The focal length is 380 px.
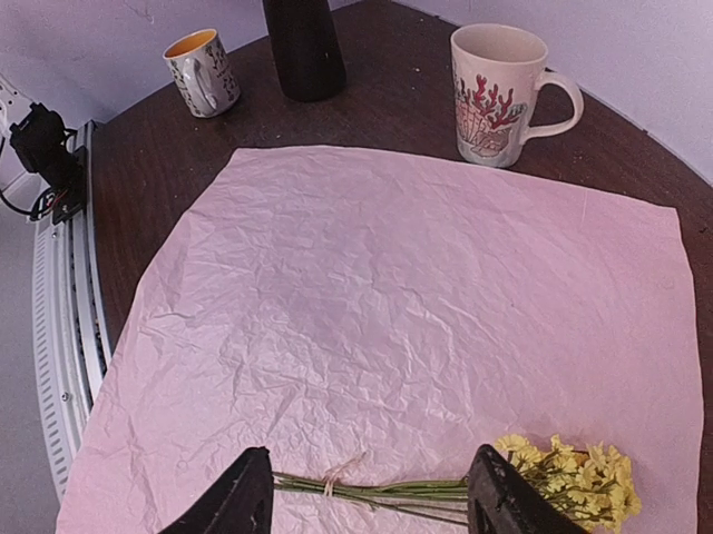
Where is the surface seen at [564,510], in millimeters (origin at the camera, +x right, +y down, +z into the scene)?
(134, 163, 189)

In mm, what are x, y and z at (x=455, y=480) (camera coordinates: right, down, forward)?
(67, 155, 236)

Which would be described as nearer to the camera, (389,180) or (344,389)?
(344,389)

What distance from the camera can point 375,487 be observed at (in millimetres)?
237

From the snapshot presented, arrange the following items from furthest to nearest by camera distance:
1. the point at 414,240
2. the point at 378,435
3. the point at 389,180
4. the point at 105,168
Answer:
1. the point at 105,168
2. the point at 389,180
3. the point at 414,240
4. the point at 378,435

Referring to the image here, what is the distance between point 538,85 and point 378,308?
25.2cm

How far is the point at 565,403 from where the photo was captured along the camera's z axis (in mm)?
253

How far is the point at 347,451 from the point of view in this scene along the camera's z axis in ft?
0.850

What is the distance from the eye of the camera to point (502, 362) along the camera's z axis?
0.279m

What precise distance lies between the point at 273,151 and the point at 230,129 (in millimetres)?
107

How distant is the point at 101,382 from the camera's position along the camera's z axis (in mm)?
311

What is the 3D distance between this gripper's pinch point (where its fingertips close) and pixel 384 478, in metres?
0.183

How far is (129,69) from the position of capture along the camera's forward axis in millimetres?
606

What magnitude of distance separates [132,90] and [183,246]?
1.743 feet

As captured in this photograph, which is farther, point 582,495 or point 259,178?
point 259,178

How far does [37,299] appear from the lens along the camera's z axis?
0.381 m

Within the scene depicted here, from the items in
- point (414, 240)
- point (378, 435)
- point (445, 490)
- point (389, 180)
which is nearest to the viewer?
point (445, 490)

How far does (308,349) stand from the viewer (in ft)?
0.997

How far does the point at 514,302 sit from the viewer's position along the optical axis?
12.01 inches

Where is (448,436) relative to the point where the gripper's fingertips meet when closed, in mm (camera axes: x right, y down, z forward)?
(62, 73, 163)

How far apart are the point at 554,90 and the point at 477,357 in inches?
16.55

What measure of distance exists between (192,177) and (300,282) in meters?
0.240

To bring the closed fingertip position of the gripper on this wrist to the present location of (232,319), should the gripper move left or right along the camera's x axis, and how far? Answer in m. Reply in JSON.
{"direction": "left", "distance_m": 0.118}

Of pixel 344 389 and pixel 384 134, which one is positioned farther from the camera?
pixel 384 134

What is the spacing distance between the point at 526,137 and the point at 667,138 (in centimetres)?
26.9

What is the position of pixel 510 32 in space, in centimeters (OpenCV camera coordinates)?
(15.1, -23.6, 31.3)

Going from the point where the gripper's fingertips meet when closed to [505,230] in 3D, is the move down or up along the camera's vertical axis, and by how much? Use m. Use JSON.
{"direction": "up", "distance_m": 0.087}
